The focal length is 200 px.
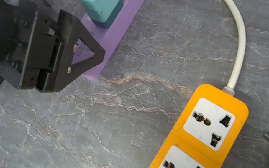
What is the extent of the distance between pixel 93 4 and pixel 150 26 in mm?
88

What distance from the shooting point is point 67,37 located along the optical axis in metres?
0.174

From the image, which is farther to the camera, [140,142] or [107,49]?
[107,49]

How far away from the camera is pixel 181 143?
6.97 inches

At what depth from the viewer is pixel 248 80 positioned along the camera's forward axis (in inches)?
8.30

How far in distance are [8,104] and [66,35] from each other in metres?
0.183

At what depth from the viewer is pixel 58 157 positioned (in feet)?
0.781

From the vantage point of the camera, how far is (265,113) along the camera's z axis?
195 mm

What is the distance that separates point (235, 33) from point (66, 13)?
18.9cm

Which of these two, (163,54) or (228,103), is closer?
(228,103)

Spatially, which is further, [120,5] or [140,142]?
[120,5]

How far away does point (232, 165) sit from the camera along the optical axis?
0.187 m

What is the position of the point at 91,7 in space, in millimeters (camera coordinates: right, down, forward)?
(-47, -79, 220)

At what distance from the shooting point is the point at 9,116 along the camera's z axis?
11.11 inches

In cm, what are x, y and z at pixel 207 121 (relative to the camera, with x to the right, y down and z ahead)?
(6.8, 3.2, 18.4)

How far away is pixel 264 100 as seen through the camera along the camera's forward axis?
0.200 meters

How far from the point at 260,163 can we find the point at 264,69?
0.090 m
